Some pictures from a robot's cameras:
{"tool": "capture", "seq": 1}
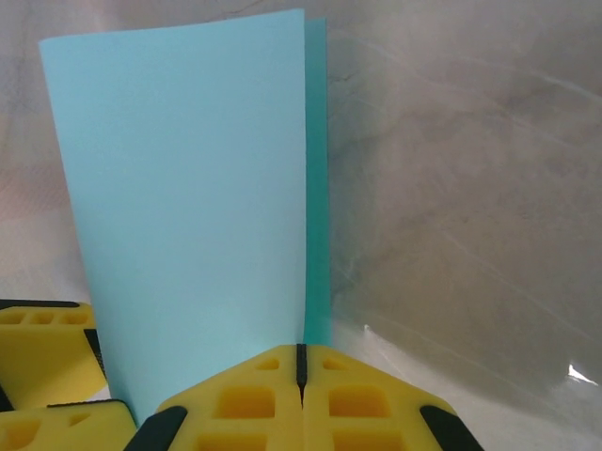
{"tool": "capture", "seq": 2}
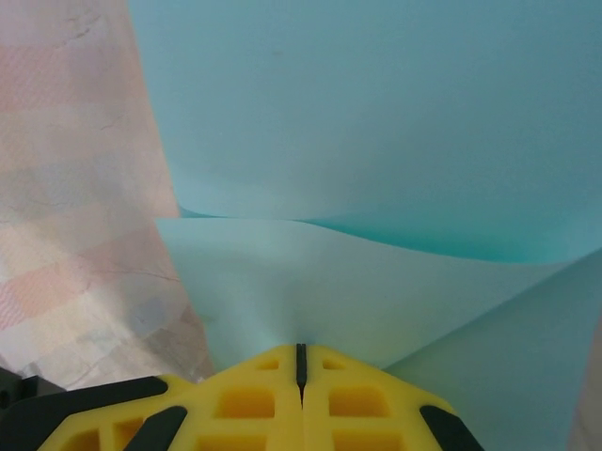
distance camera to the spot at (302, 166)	8 cm
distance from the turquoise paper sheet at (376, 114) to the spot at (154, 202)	8 cm
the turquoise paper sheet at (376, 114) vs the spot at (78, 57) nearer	the turquoise paper sheet at (376, 114)
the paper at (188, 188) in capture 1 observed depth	11 cm
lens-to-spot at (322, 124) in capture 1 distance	9 cm
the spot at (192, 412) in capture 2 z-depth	6 cm
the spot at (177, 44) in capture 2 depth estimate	9 cm
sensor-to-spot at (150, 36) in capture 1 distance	10 cm
